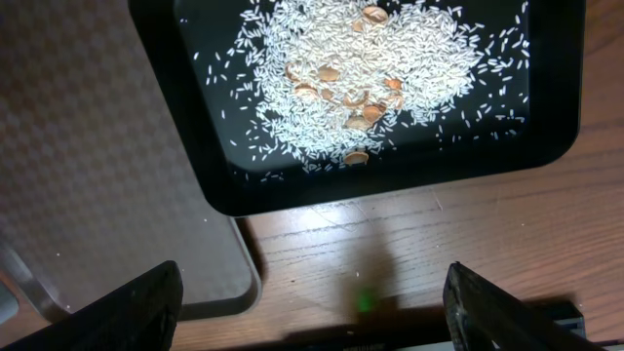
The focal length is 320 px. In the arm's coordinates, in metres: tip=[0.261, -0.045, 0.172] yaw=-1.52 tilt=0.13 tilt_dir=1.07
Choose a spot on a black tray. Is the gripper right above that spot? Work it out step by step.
Black tray: at (421, 165)
Going straight down, the gripper lands at: (333, 138)
Error right in the picture ≈ 0.072 m
Error up in the picture ≈ -0.018 m
Picture right, in the arm's axes = (cos(yaw), sin(yaw)) = (cos(-1.52), sin(-1.52)) = (0.051, -0.999)
Picture up, in the arm's axes = (-sin(yaw), cos(yaw)) = (0.999, 0.051)
Move = error right · picture right + error up · picture up = 0.072 · (0.051, -0.999) + (-0.018) · (0.999, 0.051) = (-0.014, -0.073) m
Target = tip + move = (0.261, -0.045) + (-0.014, -0.073) = (0.247, -0.118) m
Distance to move = √((-0.014)² + (-0.073)²) = 0.074 m
Lined up (within 0.02 m)? 0.074 ≥ 0.02, so no
